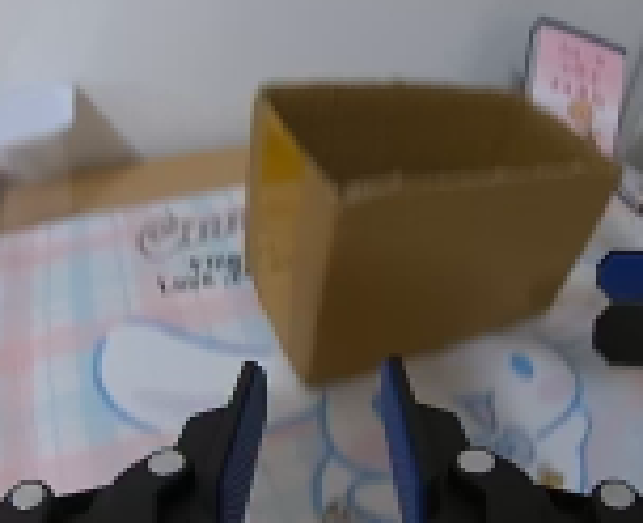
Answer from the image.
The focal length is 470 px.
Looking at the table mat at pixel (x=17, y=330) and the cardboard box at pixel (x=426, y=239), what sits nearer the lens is the cardboard box.
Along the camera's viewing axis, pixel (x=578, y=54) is 39.0 centimeters out.
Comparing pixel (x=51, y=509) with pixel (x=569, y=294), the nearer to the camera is pixel (x=51, y=509).
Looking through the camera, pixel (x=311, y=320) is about 19.5 centimeters away.
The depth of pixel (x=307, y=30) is 38.9 centimeters.
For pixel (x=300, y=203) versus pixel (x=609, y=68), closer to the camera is pixel (x=300, y=203).
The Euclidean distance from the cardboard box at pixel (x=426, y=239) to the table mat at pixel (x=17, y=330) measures 22.8 centimeters.
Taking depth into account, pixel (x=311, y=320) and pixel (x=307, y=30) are 30.5 centimeters apart.
